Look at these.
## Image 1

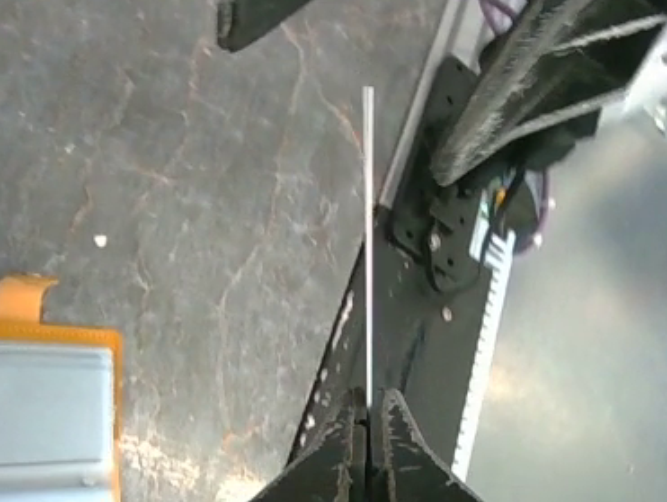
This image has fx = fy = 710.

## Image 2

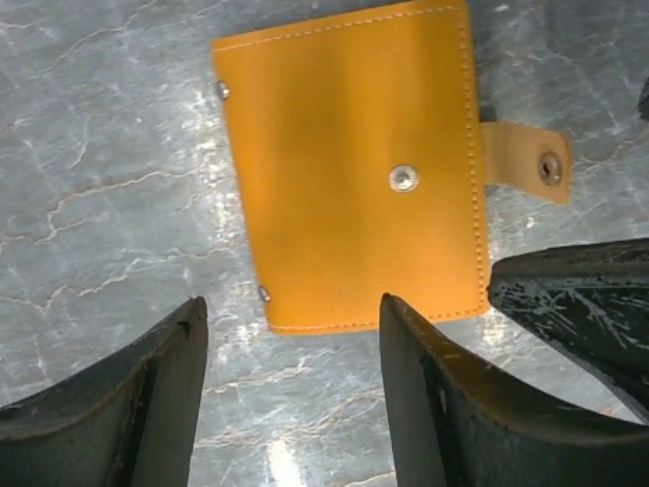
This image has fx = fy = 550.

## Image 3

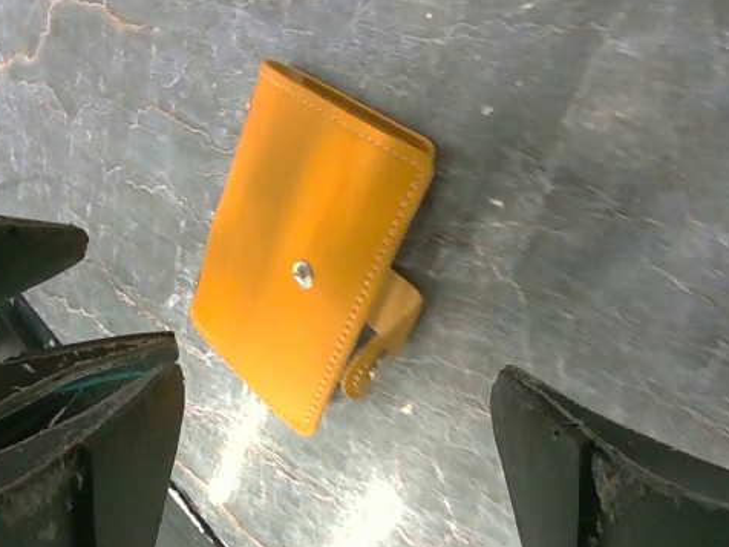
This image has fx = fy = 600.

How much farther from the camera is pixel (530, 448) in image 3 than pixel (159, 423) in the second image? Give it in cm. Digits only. 2.5
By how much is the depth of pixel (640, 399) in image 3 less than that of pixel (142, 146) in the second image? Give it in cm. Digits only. 3.8
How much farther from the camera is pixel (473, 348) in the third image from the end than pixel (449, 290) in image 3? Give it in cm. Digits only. 33.0
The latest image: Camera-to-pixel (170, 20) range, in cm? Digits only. 24.8
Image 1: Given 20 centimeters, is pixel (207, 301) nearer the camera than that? No.
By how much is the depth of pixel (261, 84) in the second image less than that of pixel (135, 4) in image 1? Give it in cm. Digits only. 29.6
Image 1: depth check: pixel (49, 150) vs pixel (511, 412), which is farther pixel (511, 412)
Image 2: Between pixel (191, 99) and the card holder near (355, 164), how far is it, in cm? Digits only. 6.3
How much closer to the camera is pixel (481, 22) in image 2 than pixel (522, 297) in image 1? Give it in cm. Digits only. 38.4
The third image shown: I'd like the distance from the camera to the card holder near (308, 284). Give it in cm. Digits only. 19.3
